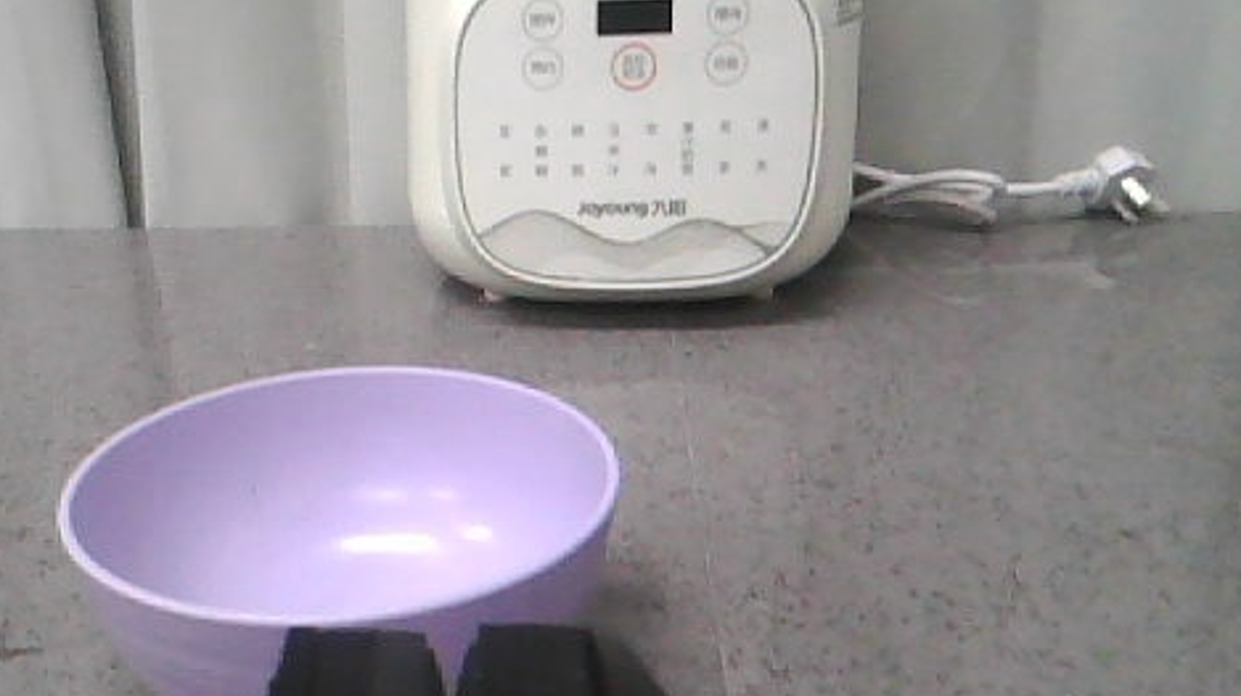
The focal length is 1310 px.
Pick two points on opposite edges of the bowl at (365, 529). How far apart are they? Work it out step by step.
Real size ≈ 12.3 cm
Edges: (94, 595), (617, 469)
Size in the image = √((617 − 94)² + (595 − 469)²) = 538 px
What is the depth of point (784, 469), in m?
0.440
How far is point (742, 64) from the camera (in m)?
0.525
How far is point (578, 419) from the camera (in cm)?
33.8
